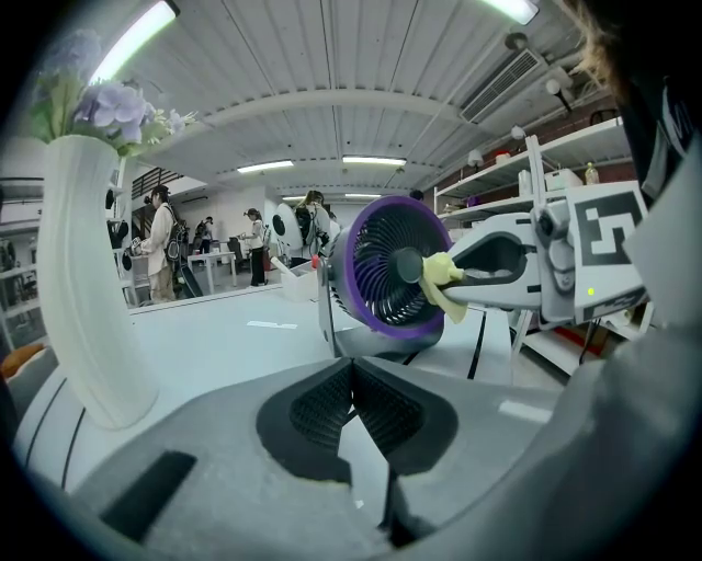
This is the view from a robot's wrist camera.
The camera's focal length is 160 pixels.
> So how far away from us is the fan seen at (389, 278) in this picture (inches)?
7.2 in
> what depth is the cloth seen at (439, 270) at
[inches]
6.2 in
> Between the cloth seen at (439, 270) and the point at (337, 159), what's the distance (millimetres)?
4219 mm
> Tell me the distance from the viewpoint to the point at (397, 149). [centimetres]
287.7 cm
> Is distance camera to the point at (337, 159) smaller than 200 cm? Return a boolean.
false
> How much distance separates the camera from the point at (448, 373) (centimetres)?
16.3 cm
